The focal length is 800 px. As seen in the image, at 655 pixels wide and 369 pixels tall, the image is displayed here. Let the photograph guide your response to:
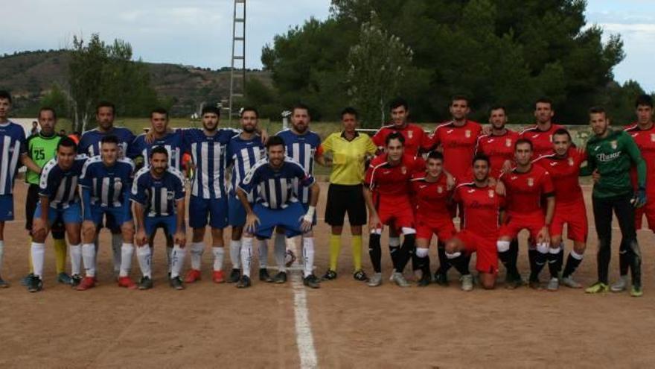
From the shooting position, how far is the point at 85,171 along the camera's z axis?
8961 millimetres

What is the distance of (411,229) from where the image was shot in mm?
9227

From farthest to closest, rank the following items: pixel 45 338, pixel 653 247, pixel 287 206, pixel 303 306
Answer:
pixel 653 247, pixel 287 206, pixel 303 306, pixel 45 338

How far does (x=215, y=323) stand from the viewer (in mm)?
7168

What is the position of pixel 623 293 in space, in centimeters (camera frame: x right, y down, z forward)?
(328, 121, 894)

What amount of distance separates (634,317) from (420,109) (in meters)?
36.9

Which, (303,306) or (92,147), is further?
(92,147)

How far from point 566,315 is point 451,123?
296 cm

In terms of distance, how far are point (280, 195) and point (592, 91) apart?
38936mm

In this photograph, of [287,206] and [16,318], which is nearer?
[16,318]

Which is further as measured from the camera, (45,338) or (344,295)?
(344,295)

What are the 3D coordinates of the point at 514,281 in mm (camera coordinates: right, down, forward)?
(2162, 1117, 9297)

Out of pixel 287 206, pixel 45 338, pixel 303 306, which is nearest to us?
pixel 45 338

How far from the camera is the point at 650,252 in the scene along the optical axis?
39.8ft

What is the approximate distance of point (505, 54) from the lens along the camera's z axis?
4075 centimetres

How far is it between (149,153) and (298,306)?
2790mm

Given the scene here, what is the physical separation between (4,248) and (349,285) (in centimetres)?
572

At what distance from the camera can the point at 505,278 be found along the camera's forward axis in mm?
9719

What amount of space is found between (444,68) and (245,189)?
35.0m

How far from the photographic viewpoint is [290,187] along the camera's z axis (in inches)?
367

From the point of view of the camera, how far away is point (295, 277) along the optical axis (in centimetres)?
970

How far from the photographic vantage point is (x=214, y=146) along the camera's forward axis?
9.38 meters

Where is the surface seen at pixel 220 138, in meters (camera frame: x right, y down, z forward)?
(-1.25, -0.54, 9.40)
